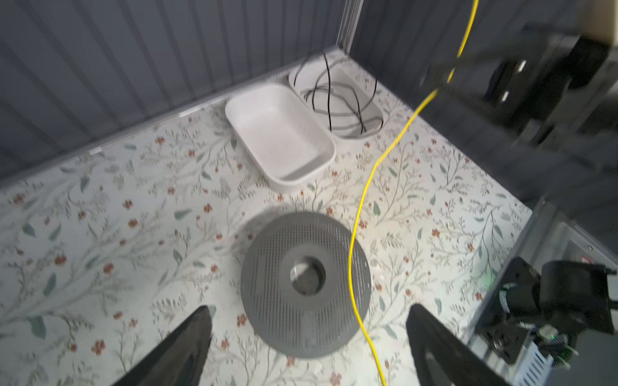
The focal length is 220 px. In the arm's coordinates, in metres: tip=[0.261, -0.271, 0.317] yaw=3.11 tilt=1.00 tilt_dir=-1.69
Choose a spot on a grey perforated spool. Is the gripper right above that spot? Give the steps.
Grey perforated spool: at (305, 325)
Spot straight below the gripper: (285, 326)
Offset right in the picture ≈ 0.028 m
Offset up in the picture ≈ 0.001 m
Picture right, in the arm's axes = (cos(yaw), sin(yaw)) = (cos(3.11), sin(3.11)) = (-1.000, 0.032)
Picture up, in the arm's axes = (-sin(yaw), cos(yaw)) = (-0.032, -1.000)
Move = offset right × picture right + offset up × picture up = 0.028 × (-1.000, 0.032) + 0.001 × (-0.032, -1.000) = (-0.028, 0.000) m
Goal = tip + move = (0.261, -0.271) + (-0.028, 0.000) = (0.233, -0.271) m
Length of the move = √((-0.028)² + 0.000²) = 0.028 m
Lined up (within 0.02 m)? 0.028 ≥ 0.02, so no
